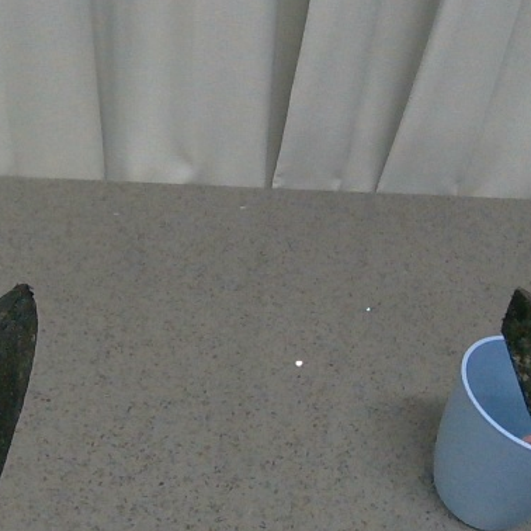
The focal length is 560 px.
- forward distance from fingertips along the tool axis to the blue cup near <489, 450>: 116mm
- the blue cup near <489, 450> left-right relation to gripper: right
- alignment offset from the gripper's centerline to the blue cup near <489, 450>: 141mm to the right, 197mm down
